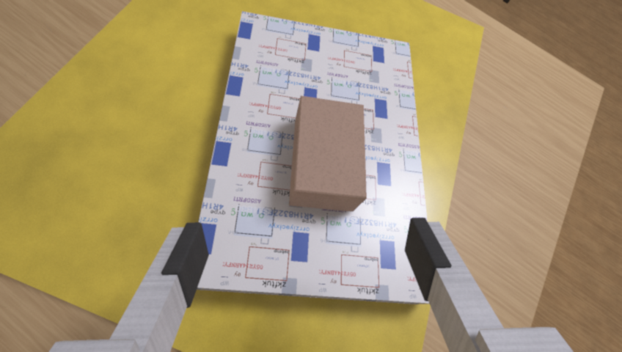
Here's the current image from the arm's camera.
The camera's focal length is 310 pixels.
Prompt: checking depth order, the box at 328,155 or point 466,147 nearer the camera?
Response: the box at 328,155

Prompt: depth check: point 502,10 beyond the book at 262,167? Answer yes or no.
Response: yes

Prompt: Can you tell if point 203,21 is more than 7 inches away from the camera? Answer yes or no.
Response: yes

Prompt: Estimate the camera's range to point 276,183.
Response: 0.216 metres

